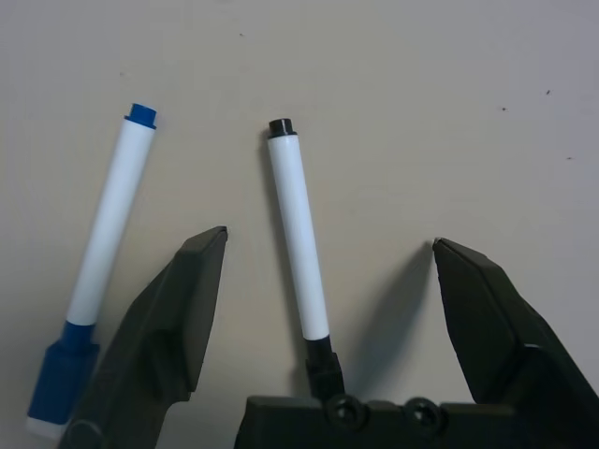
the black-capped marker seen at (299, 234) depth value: 4.9 inches.
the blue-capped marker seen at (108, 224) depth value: 4.8 inches.
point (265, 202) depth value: 5.2 inches.
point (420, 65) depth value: 5.1 inches.
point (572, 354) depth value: 5.6 inches.
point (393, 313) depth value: 5.4 inches.
